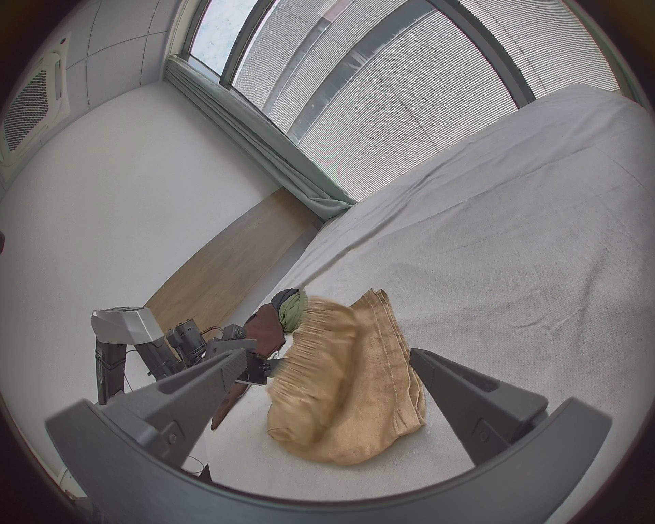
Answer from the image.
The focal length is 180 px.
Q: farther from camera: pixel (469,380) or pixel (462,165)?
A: Pixel (462,165)
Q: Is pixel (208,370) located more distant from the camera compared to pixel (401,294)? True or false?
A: False
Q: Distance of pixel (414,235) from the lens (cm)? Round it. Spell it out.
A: Thirty-eight centimetres
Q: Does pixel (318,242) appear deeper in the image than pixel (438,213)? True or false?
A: True
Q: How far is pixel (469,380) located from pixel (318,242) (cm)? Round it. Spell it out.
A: One hundred seven centimetres
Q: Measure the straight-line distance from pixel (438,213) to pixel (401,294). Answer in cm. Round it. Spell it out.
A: Twenty-three centimetres
